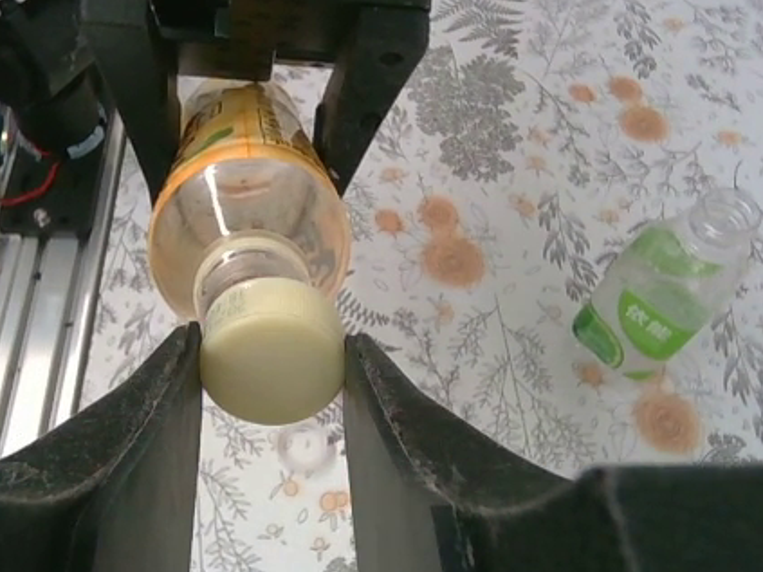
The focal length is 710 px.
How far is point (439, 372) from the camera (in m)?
0.471
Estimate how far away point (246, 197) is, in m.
0.194
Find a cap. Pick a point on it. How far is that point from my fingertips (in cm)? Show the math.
Where the fingertips would meet: at (274, 348), depth ≈ 14.9 cm
Cap: at (273, 331), depth ≈ 13.7 cm
Ahead = object depth - fingertip depth = 13.7 - 14.9 = -1.2 cm
Right of the fingertips ≈ 0.0 cm
Down from the fingertips ≈ -0.5 cm
Distance = √(ahead² + right² + down²) = √((-1.2)² + 0.0² + (-0.5)²) = 1.3 cm
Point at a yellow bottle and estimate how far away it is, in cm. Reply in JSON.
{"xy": [249, 237], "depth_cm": 18.0}
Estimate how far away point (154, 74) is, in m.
0.228
